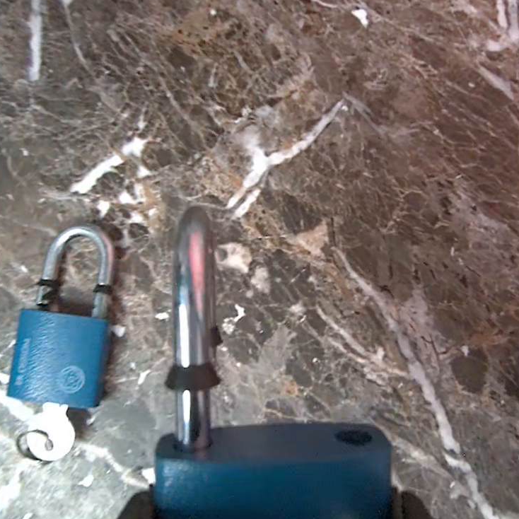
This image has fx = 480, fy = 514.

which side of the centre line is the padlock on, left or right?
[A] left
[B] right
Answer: [A] left
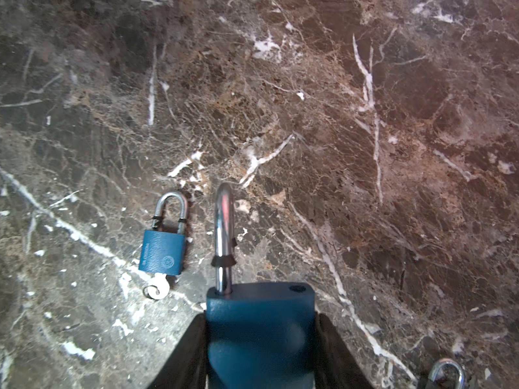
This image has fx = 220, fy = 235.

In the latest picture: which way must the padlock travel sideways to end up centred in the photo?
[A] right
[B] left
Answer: [A] right
